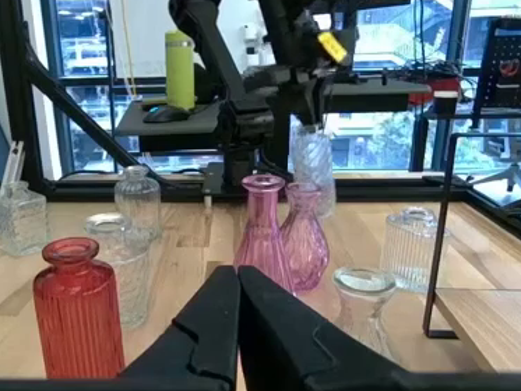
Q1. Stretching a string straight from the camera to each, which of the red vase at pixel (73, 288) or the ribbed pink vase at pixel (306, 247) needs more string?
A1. the ribbed pink vase

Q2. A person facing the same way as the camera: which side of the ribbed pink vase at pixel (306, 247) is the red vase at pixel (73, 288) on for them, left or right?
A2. left

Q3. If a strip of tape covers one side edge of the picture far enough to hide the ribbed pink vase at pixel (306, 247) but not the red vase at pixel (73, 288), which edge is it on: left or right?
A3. right

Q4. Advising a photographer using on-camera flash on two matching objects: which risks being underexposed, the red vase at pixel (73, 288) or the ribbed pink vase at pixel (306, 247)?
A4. the ribbed pink vase

